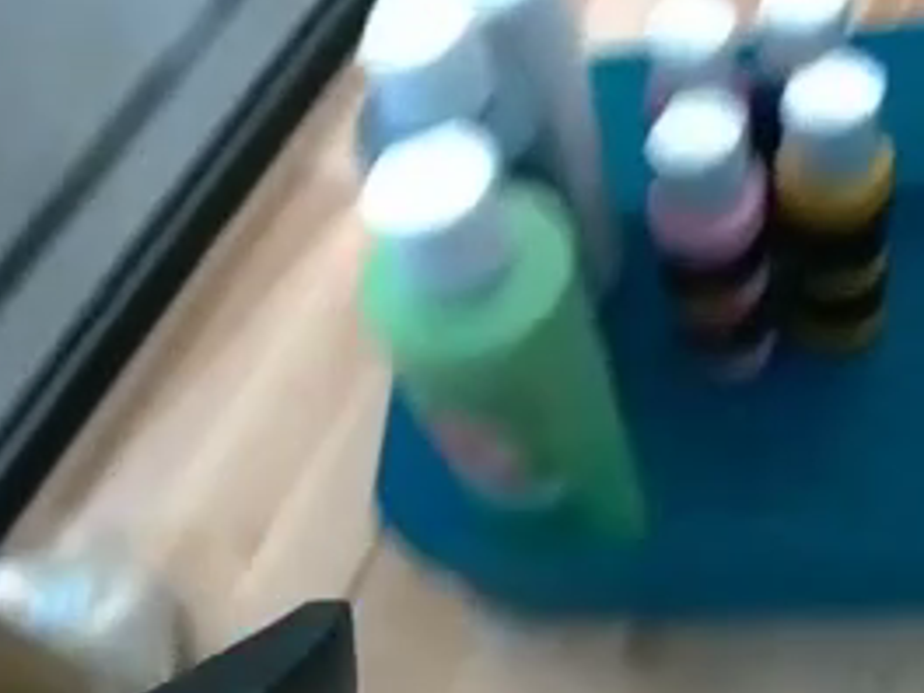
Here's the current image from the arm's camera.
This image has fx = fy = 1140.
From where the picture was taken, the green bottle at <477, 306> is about 0.241 metres away.
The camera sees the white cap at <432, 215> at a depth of 0.222 metres.
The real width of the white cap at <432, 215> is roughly 0.027 metres.
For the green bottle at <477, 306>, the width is 0.046 metres.
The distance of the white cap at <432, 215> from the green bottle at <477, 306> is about 0.025 metres.
